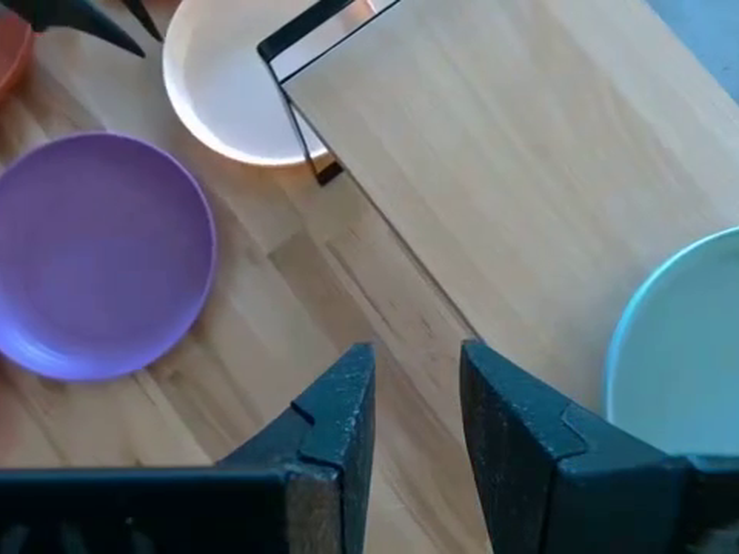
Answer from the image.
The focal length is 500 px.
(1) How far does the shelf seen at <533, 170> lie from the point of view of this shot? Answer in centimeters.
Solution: 27.2 cm.
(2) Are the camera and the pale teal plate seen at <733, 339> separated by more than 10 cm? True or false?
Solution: True.
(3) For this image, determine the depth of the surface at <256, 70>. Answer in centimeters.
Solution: 43.4 cm.
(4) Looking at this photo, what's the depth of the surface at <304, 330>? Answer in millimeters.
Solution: 409 mm.
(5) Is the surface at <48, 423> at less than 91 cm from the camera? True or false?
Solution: True.
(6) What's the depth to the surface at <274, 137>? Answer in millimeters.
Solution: 427 mm.
